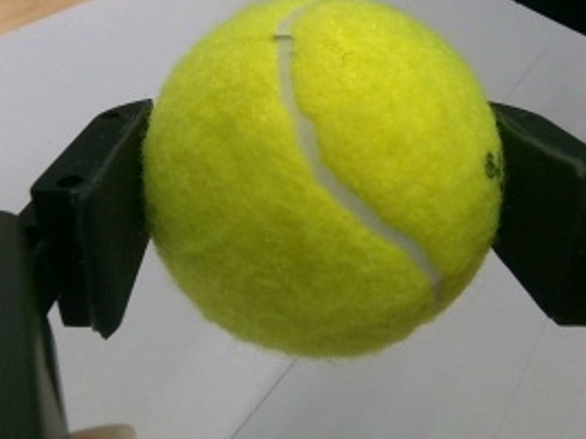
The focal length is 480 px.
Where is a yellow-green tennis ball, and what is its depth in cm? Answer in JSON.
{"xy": [323, 156], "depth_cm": 7.2}
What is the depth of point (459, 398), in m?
0.230
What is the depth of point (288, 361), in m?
0.228
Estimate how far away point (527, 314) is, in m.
0.266
